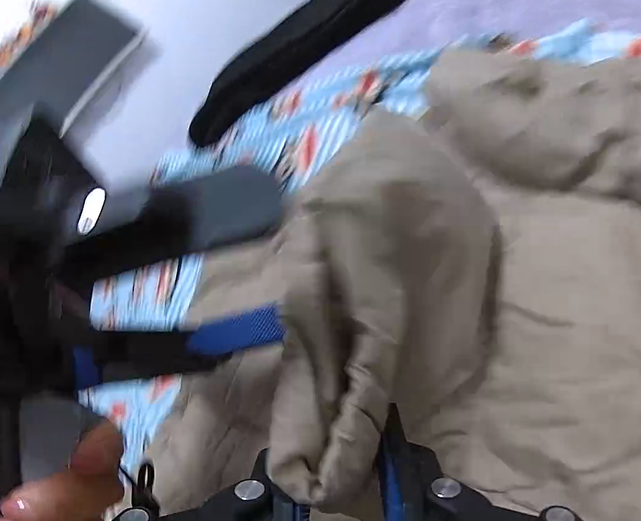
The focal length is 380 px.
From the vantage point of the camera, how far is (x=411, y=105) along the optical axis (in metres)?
0.315

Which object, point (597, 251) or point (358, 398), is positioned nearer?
point (358, 398)

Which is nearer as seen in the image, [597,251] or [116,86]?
[597,251]

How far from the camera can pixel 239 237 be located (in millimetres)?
80

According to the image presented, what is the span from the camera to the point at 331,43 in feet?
1.820

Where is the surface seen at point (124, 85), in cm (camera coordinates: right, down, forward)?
(-86.5, -81.1, 141.3)

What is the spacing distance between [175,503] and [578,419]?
243 mm

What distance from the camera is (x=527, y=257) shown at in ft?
0.502

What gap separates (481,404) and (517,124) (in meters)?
0.144

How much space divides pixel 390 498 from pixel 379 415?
2.4cm

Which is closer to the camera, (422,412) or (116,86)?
(422,412)

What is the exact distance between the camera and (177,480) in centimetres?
21.9

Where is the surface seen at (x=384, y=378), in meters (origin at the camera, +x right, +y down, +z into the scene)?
(0.017, 0.031, 0.098)

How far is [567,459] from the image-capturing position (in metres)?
0.099

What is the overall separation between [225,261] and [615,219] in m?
0.269

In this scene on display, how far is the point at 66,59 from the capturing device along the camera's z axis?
45.80 inches

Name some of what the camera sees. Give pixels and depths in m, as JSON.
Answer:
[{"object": "black garment", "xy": [288, 46], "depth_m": 0.564}, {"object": "tan jacket", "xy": [629, 301], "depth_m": 0.116}]

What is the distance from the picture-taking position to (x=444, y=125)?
0.217 metres
